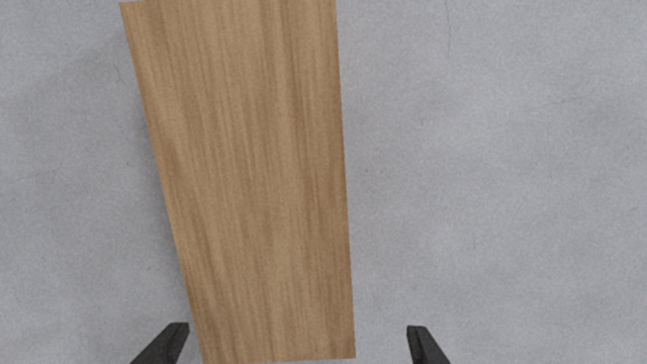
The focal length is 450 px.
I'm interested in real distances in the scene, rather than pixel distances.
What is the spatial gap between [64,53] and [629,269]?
0.24 meters

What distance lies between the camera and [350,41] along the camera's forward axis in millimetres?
158

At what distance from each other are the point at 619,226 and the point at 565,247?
0.075 feet

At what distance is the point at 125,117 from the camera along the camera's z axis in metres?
0.17

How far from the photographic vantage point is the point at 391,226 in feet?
0.61

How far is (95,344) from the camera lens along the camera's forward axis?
0.703ft

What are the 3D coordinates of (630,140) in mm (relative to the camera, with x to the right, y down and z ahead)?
(118, -16, 171)

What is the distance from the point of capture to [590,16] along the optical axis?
0.15m

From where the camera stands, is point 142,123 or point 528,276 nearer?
point 142,123

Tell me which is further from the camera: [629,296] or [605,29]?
[629,296]

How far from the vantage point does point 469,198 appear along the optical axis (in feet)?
0.60

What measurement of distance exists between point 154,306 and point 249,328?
0.07m

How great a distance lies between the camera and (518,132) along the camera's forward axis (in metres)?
0.17

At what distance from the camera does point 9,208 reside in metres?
0.19

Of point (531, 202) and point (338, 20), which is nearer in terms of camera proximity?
point (338, 20)

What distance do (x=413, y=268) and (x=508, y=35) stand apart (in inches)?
3.95

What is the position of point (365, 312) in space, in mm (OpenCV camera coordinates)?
(19, 60, 205)

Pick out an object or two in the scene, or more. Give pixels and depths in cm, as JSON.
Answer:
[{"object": "block", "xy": [251, 170], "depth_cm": 13.0}]
